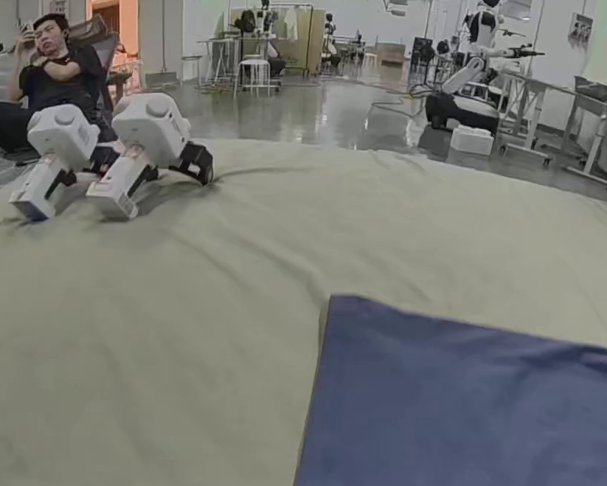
[request] How far away does the spot at pixel [209, 164] sit from the point where this was shot?
[reply] approx. 740 mm
[request] Compute the depth of the spot at pixel [515, 469] in camera coordinates.
[reply] approx. 239 mm
[request] Tell me the distance from the camera to the spot at pixel [317, 478].
[reply] approx. 236 mm
